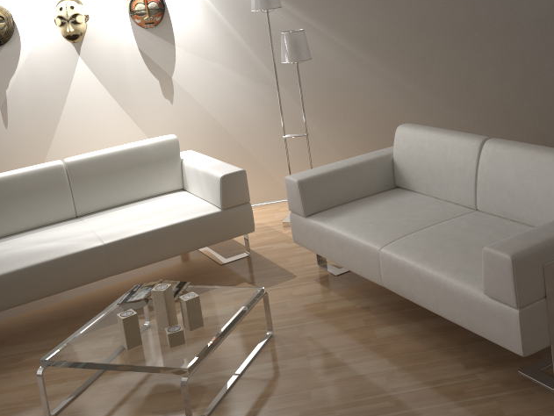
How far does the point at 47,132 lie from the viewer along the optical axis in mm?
5640

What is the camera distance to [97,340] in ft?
11.4

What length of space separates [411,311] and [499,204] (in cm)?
67

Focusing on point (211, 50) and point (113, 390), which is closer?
point (113, 390)

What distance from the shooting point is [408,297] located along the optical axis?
349 cm

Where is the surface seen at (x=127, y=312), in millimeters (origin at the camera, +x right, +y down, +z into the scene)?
(-616, 419, 3364)

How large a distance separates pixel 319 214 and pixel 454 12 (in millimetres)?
2248

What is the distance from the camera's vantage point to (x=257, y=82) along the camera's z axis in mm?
5604

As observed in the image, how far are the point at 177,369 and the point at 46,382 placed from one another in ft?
3.02

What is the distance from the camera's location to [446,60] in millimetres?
5616

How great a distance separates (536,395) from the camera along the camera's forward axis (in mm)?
3016

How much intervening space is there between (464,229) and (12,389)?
217 cm

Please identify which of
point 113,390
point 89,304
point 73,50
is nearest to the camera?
point 113,390

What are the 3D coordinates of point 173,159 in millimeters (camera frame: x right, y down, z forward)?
(-669, -319, 5048)

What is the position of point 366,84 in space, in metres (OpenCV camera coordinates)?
(0.67, -0.91, 5.64)

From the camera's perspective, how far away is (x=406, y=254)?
11.4 ft

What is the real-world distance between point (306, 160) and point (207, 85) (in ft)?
3.04

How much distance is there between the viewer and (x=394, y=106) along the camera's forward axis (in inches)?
224

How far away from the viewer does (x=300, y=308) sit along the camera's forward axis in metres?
4.06

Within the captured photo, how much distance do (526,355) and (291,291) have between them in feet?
5.25

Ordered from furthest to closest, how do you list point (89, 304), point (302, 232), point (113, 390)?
1. point (89, 304)
2. point (302, 232)
3. point (113, 390)

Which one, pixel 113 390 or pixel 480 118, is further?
pixel 480 118
